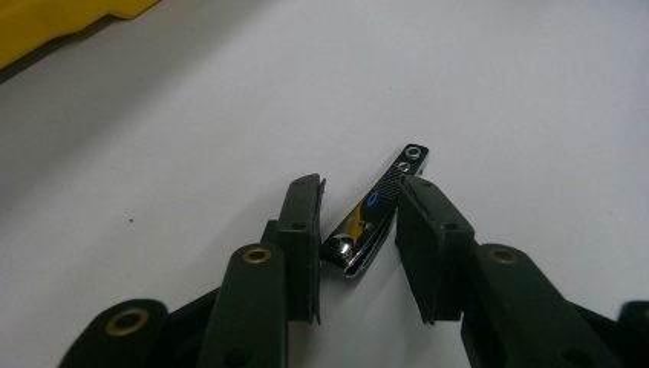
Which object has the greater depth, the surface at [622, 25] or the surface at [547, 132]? The surface at [622, 25]
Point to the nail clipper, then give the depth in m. [375, 213], 0.094 metres
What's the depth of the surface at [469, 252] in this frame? 0.070 metres
